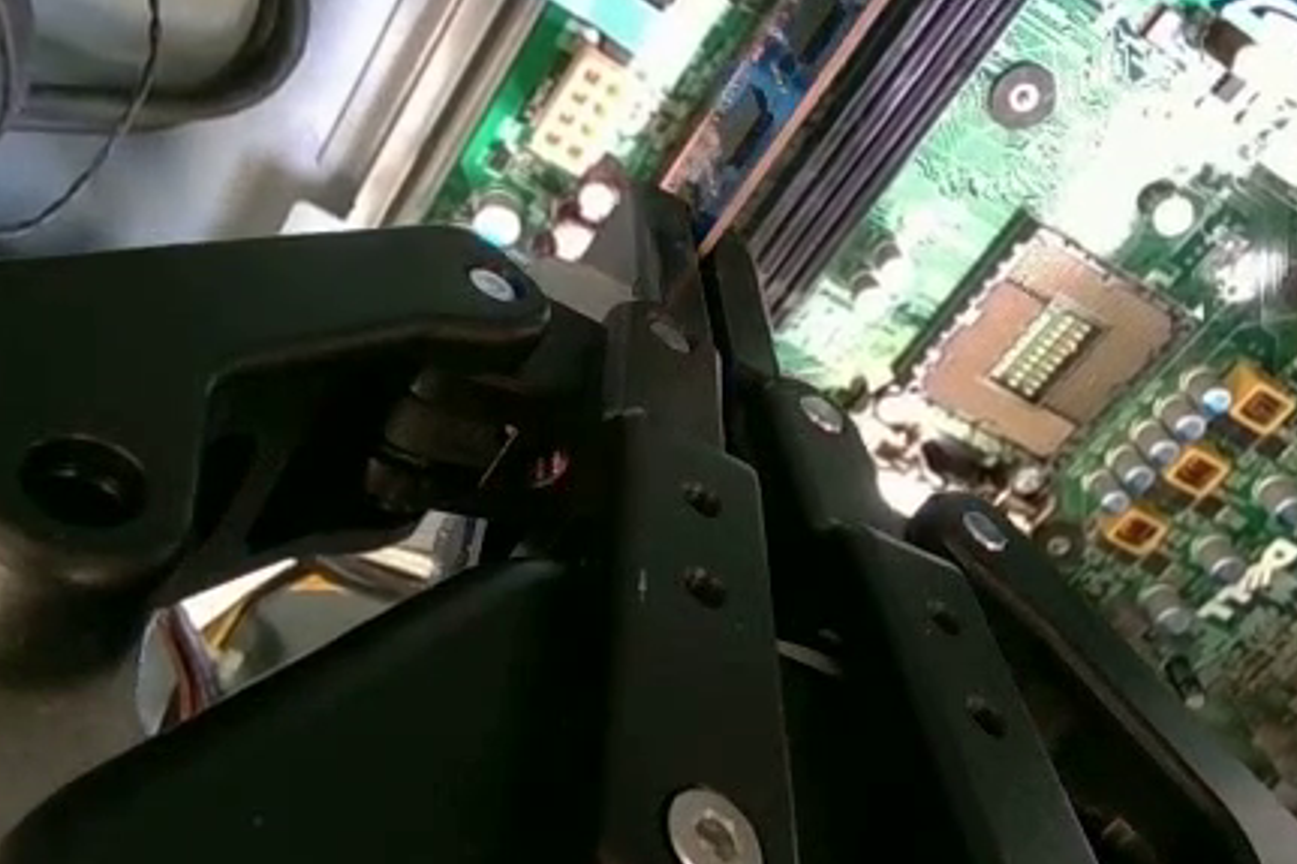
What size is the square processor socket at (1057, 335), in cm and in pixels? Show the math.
True size ≈ 3.9 cm
Endpoints: (985, 427), (1109, 272)
Apparent size = √((1109 − 985)² + (427 − 272)²) = 198 px
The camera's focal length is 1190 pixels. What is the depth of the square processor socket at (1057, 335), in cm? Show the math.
Depth = focal length × true size / apparent size = 1190 × 3.9 / 198 = 23.4 cm
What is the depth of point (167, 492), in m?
0.069
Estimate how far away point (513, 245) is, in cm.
21.5
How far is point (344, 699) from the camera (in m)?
0.069
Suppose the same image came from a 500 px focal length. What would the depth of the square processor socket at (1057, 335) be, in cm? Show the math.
Depth = focal length × true size / apparent size = 500 × 3.9 / 198 = 9.8 cm
